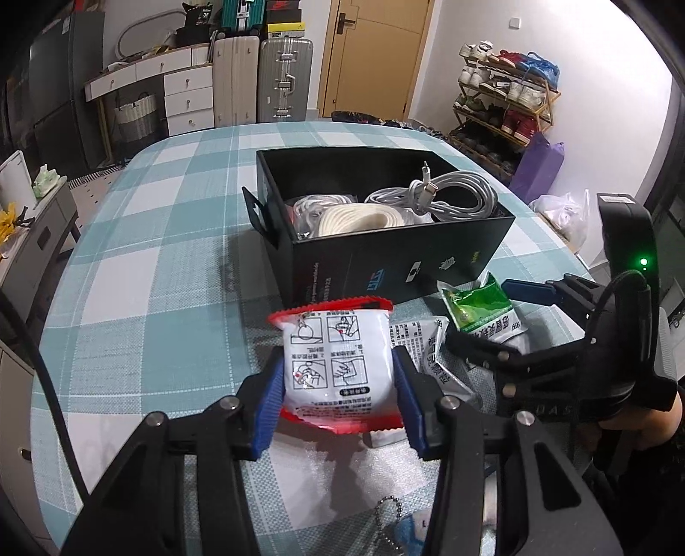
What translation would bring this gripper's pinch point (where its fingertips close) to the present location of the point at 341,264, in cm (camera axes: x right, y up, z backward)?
(0.1, 4.5, -0.3)

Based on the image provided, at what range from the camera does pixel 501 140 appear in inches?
50.21

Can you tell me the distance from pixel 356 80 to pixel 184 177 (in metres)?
2.322

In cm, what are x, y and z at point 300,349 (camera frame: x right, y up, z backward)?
(-1.7, -2.8, -11.0)

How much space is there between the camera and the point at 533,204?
113.1cm

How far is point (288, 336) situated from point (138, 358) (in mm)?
114

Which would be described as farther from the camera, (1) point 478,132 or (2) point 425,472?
(1) point 478,132

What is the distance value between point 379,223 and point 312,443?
0.483 feet

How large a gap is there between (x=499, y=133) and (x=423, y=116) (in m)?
1.219

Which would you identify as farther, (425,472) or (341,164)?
(341,164)

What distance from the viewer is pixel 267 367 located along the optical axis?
100 mm

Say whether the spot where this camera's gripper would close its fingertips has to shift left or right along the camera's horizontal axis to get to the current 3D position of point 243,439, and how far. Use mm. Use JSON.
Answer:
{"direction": "left", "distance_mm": 29}

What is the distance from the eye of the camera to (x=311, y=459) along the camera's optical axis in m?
0.115

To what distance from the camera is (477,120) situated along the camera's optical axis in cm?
126.6

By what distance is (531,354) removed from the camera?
117 mm

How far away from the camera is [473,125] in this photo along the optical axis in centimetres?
143.1

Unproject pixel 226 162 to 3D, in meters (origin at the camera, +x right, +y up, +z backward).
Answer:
(-0.162, 0.174, -0.319)

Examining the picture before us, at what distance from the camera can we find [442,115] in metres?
1.863

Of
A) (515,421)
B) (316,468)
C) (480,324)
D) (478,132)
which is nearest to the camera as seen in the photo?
(515,421)

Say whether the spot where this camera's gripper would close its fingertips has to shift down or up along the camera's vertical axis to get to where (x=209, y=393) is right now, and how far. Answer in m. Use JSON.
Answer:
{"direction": "down", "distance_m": 0.028}

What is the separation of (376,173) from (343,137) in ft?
0.882

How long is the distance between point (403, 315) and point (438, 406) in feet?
0.370

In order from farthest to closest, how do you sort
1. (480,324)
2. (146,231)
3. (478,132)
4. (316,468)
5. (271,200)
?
(478,132)
(146,231)
(480,324)
(271,200)
(316,468)

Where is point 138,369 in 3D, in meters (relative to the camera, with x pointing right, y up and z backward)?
(-0.130, -0.055, -0.126)

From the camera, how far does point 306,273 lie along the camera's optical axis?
0.128m

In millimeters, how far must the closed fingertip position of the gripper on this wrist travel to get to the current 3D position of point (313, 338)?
23

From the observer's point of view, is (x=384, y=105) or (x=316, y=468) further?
(x=384, y=105)
